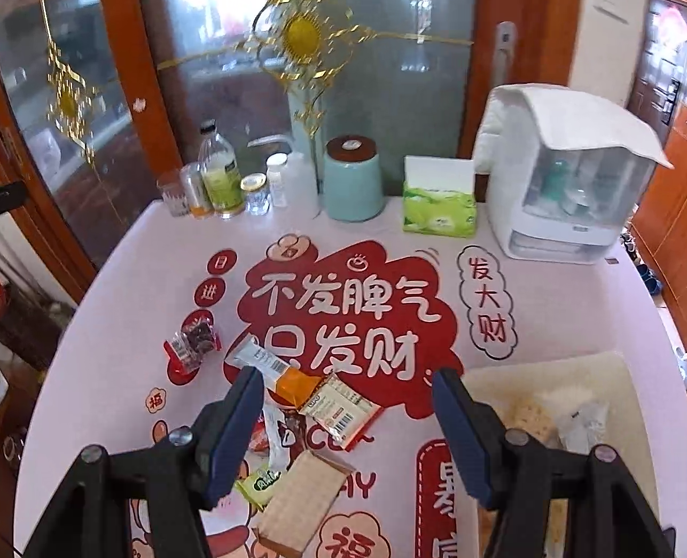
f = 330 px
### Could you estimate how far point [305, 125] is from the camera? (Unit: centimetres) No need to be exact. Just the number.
58

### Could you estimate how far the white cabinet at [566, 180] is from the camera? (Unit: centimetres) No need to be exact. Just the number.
40

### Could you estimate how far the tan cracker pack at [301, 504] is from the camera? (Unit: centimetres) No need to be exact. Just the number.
28

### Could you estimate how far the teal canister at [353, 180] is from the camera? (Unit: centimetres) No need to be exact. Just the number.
53

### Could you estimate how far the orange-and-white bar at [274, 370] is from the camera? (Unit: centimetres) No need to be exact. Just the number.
39

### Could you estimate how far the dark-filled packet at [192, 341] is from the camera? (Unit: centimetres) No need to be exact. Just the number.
43

